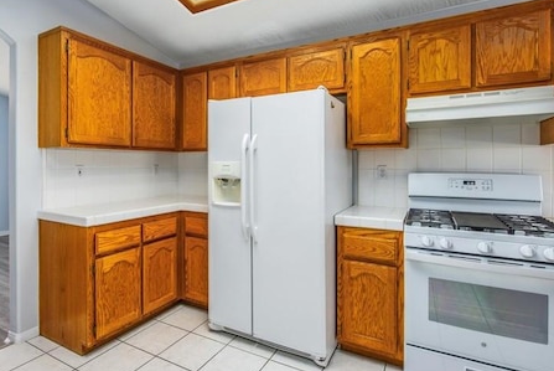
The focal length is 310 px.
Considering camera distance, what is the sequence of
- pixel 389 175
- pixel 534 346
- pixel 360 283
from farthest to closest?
pixel 389 175 > pixel 360 283 > pixel 534 346

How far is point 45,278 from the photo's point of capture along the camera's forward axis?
224 cm

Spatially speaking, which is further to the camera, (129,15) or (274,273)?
(129,15)

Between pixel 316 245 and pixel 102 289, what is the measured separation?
1488 mm

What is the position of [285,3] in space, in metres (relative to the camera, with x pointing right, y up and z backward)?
(0.06, 1.39, -2.34)

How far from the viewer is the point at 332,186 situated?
2129mm

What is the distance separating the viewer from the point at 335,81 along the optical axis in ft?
7.78

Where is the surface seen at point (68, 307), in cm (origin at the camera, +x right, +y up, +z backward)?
(-144, -83, -211)

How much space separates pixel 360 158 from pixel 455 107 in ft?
2.77

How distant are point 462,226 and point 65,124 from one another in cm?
258

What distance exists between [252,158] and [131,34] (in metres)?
1.95

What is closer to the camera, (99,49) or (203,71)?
(99,49)

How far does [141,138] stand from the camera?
8.84 ft

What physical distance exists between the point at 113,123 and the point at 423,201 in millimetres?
2457

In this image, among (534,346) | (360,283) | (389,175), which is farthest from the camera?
(389,175)

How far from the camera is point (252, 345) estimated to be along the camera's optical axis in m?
2.28

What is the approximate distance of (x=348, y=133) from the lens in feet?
7.72

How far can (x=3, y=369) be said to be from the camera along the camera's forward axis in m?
1.89

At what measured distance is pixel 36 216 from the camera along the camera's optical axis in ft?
7.33

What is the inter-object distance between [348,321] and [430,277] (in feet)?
2.09

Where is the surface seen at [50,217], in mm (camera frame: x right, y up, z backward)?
(-1640, -229, -2175)

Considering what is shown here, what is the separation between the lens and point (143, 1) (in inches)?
95.5

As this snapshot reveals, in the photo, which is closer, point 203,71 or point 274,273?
point 274,273
